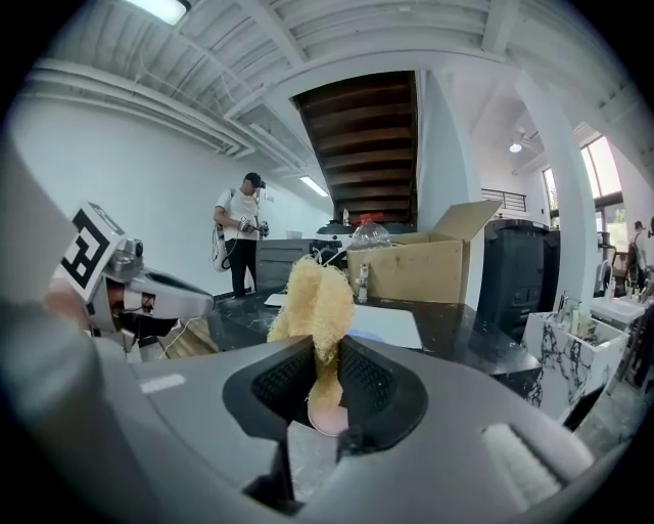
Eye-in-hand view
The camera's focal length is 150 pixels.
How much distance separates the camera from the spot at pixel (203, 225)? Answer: ~5.7 ft.
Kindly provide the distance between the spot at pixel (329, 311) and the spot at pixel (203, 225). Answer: ~7.9 ft.
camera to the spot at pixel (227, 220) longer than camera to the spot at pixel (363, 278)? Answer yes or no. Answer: Yes.
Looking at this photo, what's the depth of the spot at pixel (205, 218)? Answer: ~5.8 ft.
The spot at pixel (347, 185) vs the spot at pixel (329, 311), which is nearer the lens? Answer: The spot at pixel (329, 311).
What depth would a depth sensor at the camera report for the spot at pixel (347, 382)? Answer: ~0.3 ft.
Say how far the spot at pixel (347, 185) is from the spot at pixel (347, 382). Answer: ~8.2 ft.
